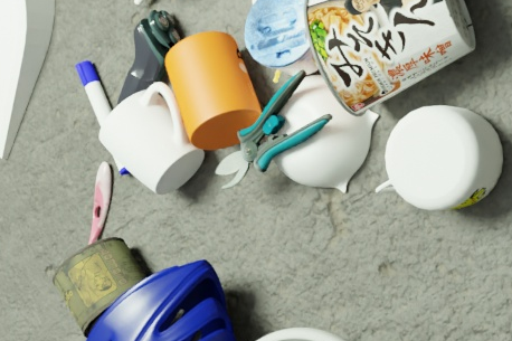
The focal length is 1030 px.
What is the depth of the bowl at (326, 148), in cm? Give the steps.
Opposite edges: (338, 100), (288, 178)
Physical size across the line of sight ≈ 9.1 cm
Apparent size = √((338 − 288)² + (178 − 100)²) = 93 px
Depth = focal length × physical size / apparent size = 1030 × 9.1 / 93 = 100.8 cm
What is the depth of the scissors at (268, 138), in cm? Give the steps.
Opposite edges: (304, 71), (225, 188)
Physical size across the line of sight ≈ 13.6 cm
Apparent size = √((304 − 225)² + (188 − 71)²) = 141 px
Depth = focal length × physical size / apparent size = 1030 × 13.6 / 141 = 99.3 cm
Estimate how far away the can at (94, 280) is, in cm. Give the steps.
Opposite edges: (67, 307), (130, 247)
Physical size across the line of sight ≈ 9.5 cm
Apparent size = √((130 − 67)² + (307 − 247)²) = 87 px
Depth = focal length × physical size / apparent size = 1030 × 9.5 / 87 = 112.5 cm
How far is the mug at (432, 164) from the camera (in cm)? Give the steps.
Opposite edges: (384, 157), (503, 157)
Physical size across the line of sight ≈ 10.8 cm
Apparent size = 503 − 384 = 119 px
Depth = focal length × physical size / apparent size = 1030 × 10.8 / 119 = 93.5 cm
